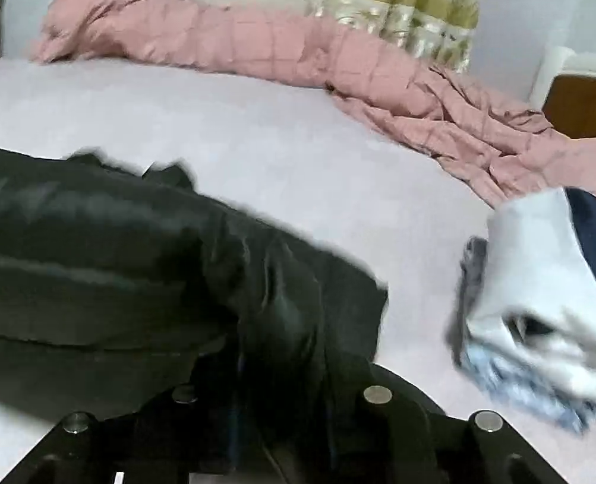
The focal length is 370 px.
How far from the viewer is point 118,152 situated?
0.486m

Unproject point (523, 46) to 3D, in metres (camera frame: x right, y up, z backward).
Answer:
(0.918, 0.772, -1.107)

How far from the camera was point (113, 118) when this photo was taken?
22.55 inches

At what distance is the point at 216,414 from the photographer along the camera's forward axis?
74 mm

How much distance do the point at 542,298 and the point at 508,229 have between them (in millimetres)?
120

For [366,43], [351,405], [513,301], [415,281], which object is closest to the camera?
[351,405]

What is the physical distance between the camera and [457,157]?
2.359 ft

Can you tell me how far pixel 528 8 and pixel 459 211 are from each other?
1.148 metres

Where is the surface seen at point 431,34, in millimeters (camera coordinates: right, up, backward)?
(454, 690, -1027)

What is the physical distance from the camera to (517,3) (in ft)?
3.297

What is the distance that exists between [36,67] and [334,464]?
1.125 m

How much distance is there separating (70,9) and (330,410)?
44.83 inches

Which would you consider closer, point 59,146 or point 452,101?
point 59,146

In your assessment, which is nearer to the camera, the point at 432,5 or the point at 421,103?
the point at 421,103

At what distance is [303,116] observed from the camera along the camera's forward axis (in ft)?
2.521

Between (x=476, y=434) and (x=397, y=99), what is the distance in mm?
855

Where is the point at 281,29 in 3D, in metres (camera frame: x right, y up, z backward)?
(-0.042, 0.596, -0.906)

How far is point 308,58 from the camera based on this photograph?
936mm

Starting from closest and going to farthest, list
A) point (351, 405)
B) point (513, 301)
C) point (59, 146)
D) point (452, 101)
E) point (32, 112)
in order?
point (351, 405)
point (513, 301)
point (59, 146)
point (32, 112)
point (452, 101)

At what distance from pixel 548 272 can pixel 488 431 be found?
25.1 cm

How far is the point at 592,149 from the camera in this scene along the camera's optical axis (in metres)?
0.590

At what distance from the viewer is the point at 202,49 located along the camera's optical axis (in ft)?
2.880

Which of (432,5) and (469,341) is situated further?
(432,5)
